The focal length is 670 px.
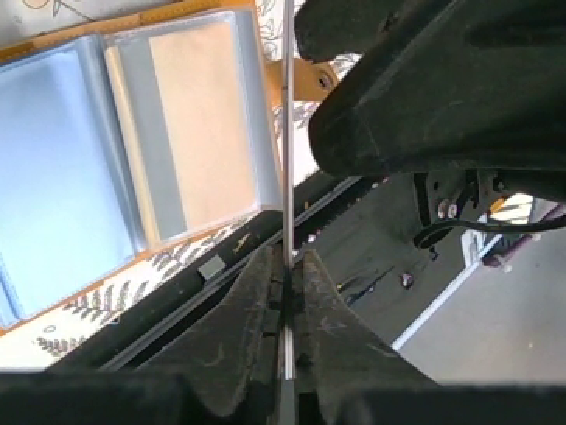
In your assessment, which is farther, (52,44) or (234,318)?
(52,44)

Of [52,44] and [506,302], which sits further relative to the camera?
[506,302]

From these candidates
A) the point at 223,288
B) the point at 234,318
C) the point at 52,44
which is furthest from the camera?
the point at 223,288

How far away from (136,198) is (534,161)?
192 mm

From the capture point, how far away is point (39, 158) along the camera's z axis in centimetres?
24.7

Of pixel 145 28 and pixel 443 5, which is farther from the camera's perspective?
pixel 145 28

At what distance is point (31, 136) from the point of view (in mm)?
243

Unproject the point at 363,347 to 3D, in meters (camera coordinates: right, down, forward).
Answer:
(0.011, 0.018, 0.090)

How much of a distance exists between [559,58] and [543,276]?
1.768 ft

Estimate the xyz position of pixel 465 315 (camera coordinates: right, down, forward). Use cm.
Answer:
(14.2, 7.9, 52.1)

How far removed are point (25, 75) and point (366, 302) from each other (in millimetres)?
257

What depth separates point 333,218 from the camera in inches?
15.09

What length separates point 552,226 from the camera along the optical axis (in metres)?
0.45

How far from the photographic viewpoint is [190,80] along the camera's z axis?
272 mm

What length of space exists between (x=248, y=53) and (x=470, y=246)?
28.3cm

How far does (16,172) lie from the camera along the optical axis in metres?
0.24

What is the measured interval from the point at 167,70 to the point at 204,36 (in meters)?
0.02

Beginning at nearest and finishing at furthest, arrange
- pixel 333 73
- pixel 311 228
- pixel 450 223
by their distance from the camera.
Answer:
pixel 333 73 → pixel 311 228 → pixel 450 223

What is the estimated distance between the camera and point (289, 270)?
129 millimetres

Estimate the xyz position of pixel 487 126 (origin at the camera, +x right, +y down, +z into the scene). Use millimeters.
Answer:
(36, -15, 116)

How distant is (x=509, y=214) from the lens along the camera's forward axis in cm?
53.7

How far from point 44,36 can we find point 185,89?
58 millimetres

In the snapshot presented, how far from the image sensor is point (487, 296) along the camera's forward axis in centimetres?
53.9
